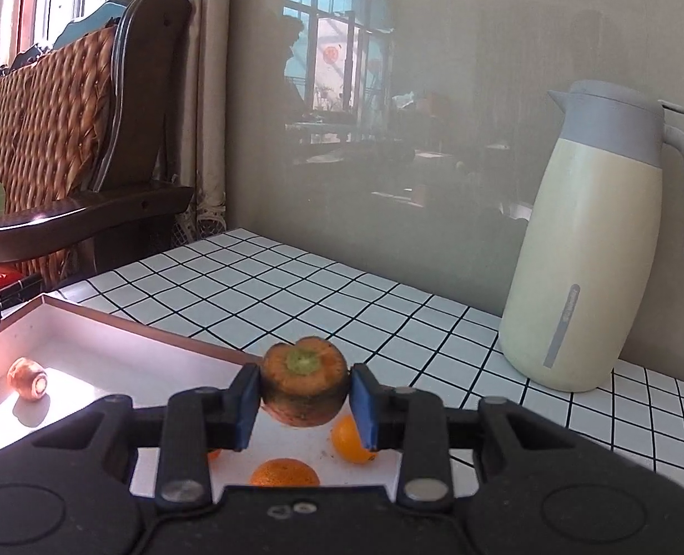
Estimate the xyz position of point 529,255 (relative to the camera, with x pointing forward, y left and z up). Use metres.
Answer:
(0.352, -0.173, 0.020)

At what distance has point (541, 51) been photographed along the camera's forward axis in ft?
1.245

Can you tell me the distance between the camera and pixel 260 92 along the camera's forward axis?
1.968ft

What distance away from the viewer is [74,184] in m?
0.540

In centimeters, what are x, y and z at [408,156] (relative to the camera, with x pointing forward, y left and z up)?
(51.0, -8.7, 15.4)

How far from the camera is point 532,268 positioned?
0.347m

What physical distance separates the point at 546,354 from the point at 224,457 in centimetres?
28.0

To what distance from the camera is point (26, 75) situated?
29.16 inches

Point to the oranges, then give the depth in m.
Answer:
[284,472], 0.207 m

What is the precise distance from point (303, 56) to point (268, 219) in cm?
26.8

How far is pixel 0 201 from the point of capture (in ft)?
2.387

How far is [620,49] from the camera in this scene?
0.327 metres

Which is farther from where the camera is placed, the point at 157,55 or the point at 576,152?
the point at 157,55

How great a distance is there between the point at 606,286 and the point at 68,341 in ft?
1.554

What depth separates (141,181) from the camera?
1.953 feet

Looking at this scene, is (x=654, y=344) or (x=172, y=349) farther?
(x=654, y=344)

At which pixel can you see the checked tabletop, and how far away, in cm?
(316,280), 51.0 cm

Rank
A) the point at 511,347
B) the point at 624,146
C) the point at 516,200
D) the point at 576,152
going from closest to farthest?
the point at 624,146
the point at 576,152
the point at 511,347
the point at 516,200

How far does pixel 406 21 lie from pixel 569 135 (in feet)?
0.898

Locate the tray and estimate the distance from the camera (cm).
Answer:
(138,328), 29.4 cm
